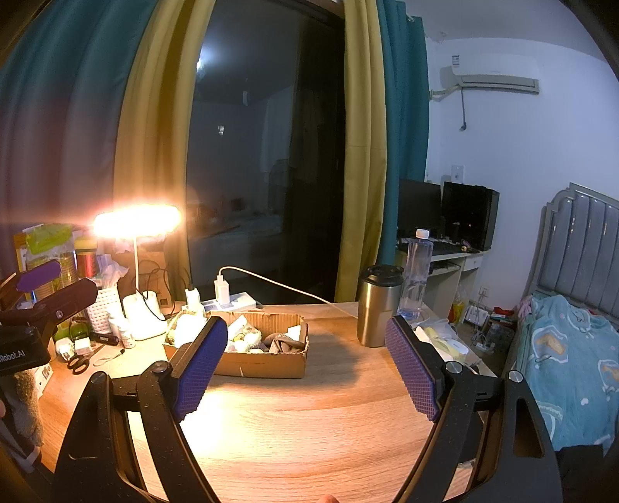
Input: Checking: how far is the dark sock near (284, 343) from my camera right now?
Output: The dark sock near (284, 343) sits about 41 cm away.
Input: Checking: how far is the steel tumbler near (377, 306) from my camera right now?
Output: The steel tumbler near (377, 306) sits about 43 cm away.
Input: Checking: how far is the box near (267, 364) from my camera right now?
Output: The box near (267, 364) sits about 36 cm away.
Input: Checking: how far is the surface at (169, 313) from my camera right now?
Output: The surface at (169, 313) sits about 54 cm away.
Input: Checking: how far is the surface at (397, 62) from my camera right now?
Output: The surface at (397, 62) sits about 108 cm away.
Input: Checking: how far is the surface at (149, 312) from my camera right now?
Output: The surface at (149, 312) sits about 46 cm away.
